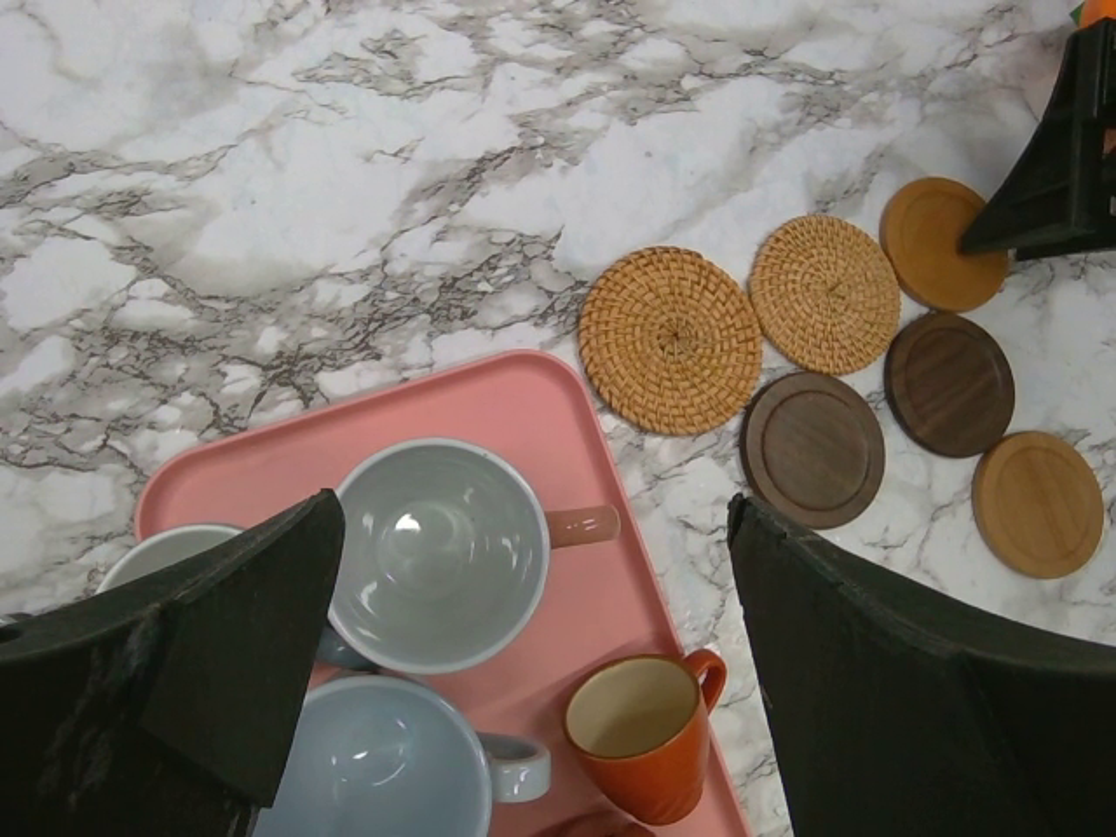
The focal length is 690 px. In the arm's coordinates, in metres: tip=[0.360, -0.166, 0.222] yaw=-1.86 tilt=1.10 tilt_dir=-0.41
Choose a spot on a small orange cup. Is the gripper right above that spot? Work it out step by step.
Small orange cup: at (637, 719)
Where the gripper would land: (471, 542)
Error right in the picture ≈ 0.080 m
Error up in the picture ≈ -0.079 m
Picture right, in the arm's axes = (cos(yaw), sin(yaw)) = (cos(-1.86), sin(-1.86)) = (-0.285, -0.958)
Picture up, in the arm's axes = (-sin(yaw), cos(yaw)) = (0.958, -0.285)
Move = error right · picture right + error up · picture up = 0.080 · (-0.285, -0.958) + (-0.079) · (0.958, -0.285) = (-0.098, -0.054) m
Target = tip + move = (0.360, -0.166) + (-0.098, -0.054) = (0.262, -0.220) m
Distance to move = √((-0.098)² + (-0.054)²) = 0.112 m
Lined up (within 0.02 m)? 0.112 ≥ 0.02, so no
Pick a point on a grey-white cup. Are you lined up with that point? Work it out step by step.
Grey-white cup: at (386, 759)
Where the gripper would land: (471, 542)
Error right in the picture ≈ -0.032 m
Error up in the picture ≈ -0.087 m
Picture right, in the arm's axes = (cos(yaw), sin(yaw)) = (cos(-1.86), sin(-1.86)) = (-0.285, -0.958)
Picture up, in the arm's axes = (-sin(yaw), cos(yaw)) = (0.958, -0.285)
Move = error right · picture right + error up · picture up = -0.032 · (-0.285, -0.958) + (-0.087) · (0.958, -0.285) = (-0.074, 0.055) m
Target = tip + move = (0.360, -0.166) + (-0.074, 0.055) = (0.286, -0.111) m
Distance to move = √((-0.074)² + 0.055²) = 0.092 m
Lined up (within 0.02 m)? 0.092 ≥ 0.02, so no
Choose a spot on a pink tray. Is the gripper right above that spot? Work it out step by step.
Pink tray: at (520, 405)
Where the gripper would land: (471, 542)
Error right in the picture ≈ 0.028 m
Error up in the picture ≈ 0.074 m
Picture right, in the arm's axes = (cos(yaw), sin(yaw)) = (cos(-1.86), sin(-1.86)) = (-0.285, -0.958)
Picture up, in the arm's axes = (-sin(yaw), cos(yaw)) = (0.958, -0.285)
Move = error right · picture right + error up · picture up = 0.028 · (-0.285, -0.958) + 0.074 · (0.958, -0.285) = (0.063, -0.048) m
Target = tip + move = (0.360, -0.166) + (0.063, -0.048) = (0.423, -0.214) m
Distance to move = √(0.063² + (-0.048)²) = 0.079 m
Lined up (within 0.02 m)? 0.079 ≥ 0.02, so no
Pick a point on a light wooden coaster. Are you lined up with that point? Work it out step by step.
Light wooden coaster: at (668, 330)
Where the gripper would land: (471, 542)
Error right in the picture ≈ 0.111 m
Error up in the picture ≈ 0.119 m
Picture right, in the arm's axes = (cos(yaw), sin(yaw)) = (cos(-1.86), sin(-1.86)) = (-0.285, -0.958)
Picture up, in the arm's axes = (-sin(yaw), cos(yaw)) = (0.958, -0.285)
Move = error right · picture right + error up · picture up = 0.111 · (-0.285, -0.958) + 0.119 · (0.958, -0.285) = (0.082, -0.140) m
Target = tip + move = (0.360, -0.166) + (0.082, -0.140) = (0.442, -0.306) m
Distance to move = √(0.082² + (-0.140)²) = 0.162 m
Lined up (within 0.02 m)? 0.162 ≥ 0.02, so no
